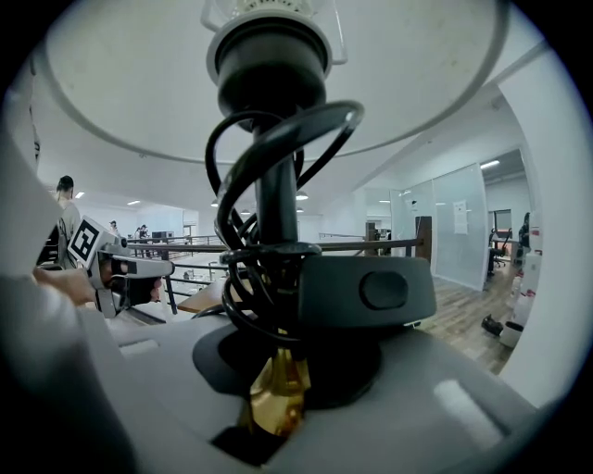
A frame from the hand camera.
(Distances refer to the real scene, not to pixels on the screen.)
Judging from the image, how far is the point at (410, 255) from the point at (200, 247)? Reply in plain English.
Answer: Just about 225 centimetres.
Let me know the depth of the point at (410, 240). Reply in plain English.
Answer: Estimated at 127 centimetres.
which is nearer, the point at (410, 255) or the point at (294, 131)
Reply in plain English.
Answer: The point at (294, 131) is closest.
How far off is the point at (294, 131) from the point at (410, 240)? Reply in plain English.
Answer: My estimate is 173 centimetres.
What's the distance to the point at (200, 247) from the camera position? Reply in plain English.
Answer: Around 128 centimetres.
